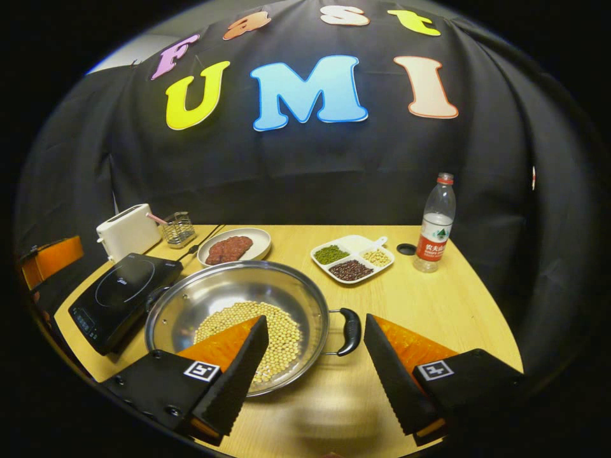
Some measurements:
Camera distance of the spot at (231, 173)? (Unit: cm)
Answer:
66.5
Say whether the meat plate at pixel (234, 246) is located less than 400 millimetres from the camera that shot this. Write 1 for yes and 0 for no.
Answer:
0
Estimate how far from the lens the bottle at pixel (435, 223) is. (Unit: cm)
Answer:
32.5
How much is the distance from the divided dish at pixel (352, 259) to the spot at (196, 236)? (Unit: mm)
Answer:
543
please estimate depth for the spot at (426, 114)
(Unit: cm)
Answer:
44.5
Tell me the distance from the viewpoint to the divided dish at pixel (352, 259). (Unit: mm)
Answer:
441
